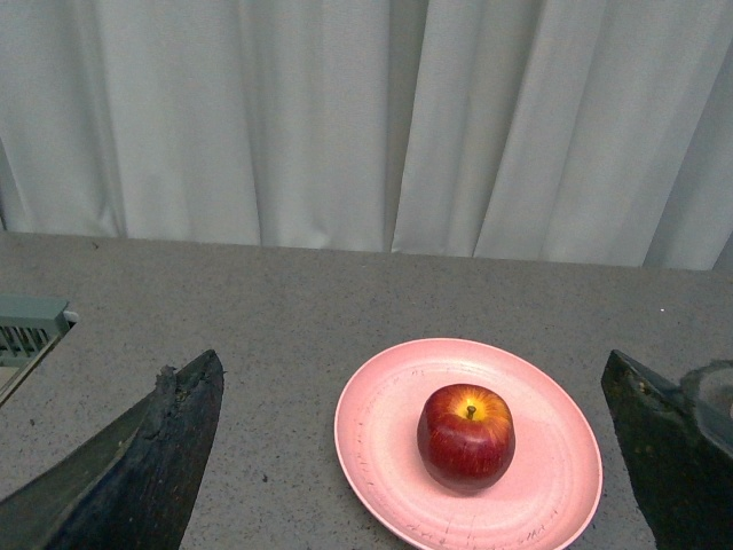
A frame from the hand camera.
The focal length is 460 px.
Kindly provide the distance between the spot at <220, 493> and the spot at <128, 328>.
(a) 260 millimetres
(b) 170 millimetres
(a)
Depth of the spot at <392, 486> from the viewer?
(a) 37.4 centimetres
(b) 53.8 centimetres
(a)
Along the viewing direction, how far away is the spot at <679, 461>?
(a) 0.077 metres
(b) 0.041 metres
(a)
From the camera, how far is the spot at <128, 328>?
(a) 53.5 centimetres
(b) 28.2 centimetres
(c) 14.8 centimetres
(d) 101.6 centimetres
(a)
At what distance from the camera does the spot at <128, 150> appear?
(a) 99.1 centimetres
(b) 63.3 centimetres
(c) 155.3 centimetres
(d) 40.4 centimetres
(b)
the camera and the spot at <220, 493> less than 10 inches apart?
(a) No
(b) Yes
(a)
